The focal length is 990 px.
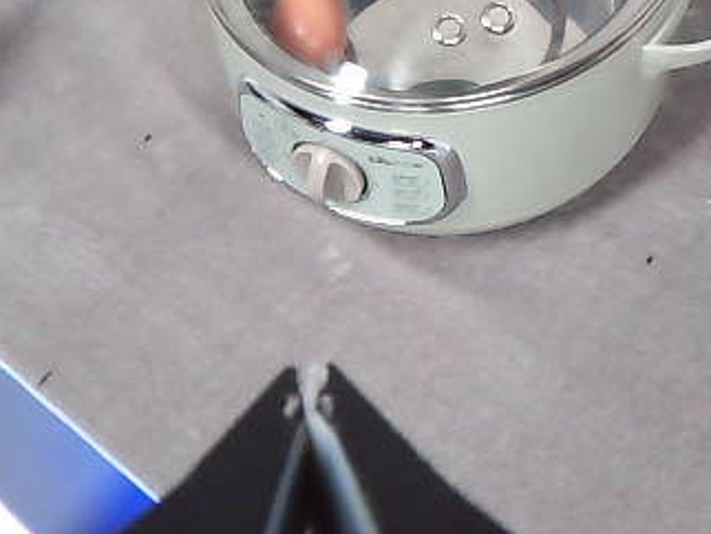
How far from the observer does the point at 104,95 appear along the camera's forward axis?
61.2 cm

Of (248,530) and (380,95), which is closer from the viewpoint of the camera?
(248,530)

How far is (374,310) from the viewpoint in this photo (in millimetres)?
533

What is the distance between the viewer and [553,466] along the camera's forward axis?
0.49 m

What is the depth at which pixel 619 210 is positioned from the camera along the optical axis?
21.42 inches

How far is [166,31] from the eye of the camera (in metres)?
0.63

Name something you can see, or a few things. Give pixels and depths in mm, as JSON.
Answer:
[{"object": "pot", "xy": [471, 151], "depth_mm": 450}, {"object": "brown egg", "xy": [310, 18], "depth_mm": 561}]

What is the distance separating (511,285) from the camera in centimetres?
53.1

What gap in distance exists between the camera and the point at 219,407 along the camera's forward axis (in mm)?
518

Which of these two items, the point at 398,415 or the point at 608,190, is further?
the point at 608,190

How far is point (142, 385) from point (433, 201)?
183mm

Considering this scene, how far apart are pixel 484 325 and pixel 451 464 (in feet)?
0.24

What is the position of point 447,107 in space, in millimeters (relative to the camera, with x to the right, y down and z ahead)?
(40, -69, 428)

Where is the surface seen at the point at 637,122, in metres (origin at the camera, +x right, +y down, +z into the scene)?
(0.141, -0.073, 0.504)

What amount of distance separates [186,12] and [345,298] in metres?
0.23

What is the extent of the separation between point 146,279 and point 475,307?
18.2cm

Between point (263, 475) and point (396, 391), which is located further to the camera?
point (396, 391)

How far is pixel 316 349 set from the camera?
52.6cm
